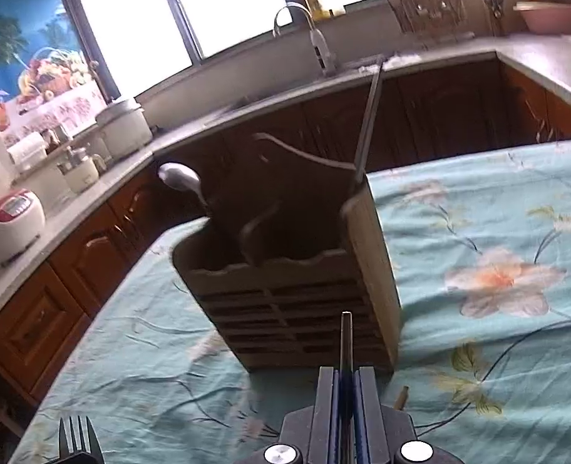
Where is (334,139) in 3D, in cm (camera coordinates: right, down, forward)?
(16.1, -31.5, 128.7)

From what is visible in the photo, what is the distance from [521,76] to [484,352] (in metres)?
0.865

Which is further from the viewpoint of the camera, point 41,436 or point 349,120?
point 349,120

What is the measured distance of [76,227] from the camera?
1150mm

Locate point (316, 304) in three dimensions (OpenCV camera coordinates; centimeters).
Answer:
(2.0, 4.7, 24.8)

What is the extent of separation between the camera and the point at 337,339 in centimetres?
26.0

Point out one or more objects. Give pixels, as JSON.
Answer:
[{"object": "thin metal chopstick", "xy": [346, 342]}]

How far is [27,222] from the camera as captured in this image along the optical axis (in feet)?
3.670

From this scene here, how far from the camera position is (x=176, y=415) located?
30.5 cm

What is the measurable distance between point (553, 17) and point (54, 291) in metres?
1.909

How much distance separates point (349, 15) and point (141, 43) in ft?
3.983

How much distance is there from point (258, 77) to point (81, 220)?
1102mm

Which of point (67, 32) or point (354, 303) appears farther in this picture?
point (67, 32)

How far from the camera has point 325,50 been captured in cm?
147.9

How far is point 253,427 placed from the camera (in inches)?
10.43

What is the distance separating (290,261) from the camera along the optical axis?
9.28 inches

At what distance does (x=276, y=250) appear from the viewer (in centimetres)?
26.3

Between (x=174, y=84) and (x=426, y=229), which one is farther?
(x=174, y=84)
